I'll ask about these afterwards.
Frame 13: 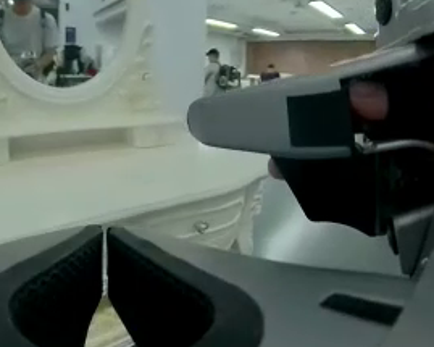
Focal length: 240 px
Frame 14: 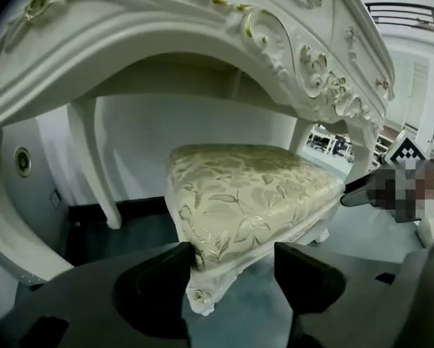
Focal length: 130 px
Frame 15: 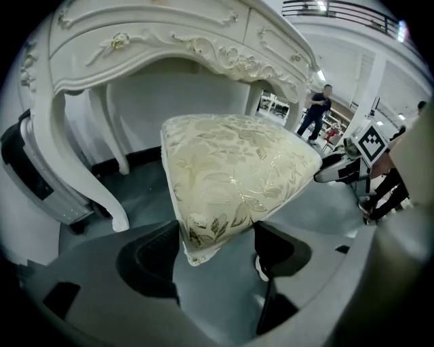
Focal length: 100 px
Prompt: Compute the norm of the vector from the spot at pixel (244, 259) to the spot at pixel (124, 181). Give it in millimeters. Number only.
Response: 794

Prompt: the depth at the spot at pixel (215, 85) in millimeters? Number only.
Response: 530

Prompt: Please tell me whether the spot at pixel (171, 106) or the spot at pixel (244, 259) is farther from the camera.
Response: spot at pixel (171, 106)

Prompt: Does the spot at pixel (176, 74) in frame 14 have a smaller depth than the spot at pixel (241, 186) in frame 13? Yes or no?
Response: yes

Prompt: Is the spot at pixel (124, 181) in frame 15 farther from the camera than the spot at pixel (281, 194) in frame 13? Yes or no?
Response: no

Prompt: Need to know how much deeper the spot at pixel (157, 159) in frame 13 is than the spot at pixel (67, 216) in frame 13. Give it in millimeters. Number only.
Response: 327

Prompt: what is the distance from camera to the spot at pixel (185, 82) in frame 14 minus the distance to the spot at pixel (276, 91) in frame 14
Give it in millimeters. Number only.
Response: 216

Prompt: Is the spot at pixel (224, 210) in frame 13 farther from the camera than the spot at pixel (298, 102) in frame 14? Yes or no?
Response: yes

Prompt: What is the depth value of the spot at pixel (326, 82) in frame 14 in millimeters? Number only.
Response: 90

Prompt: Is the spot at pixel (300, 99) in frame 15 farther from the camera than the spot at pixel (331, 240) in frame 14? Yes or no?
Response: no

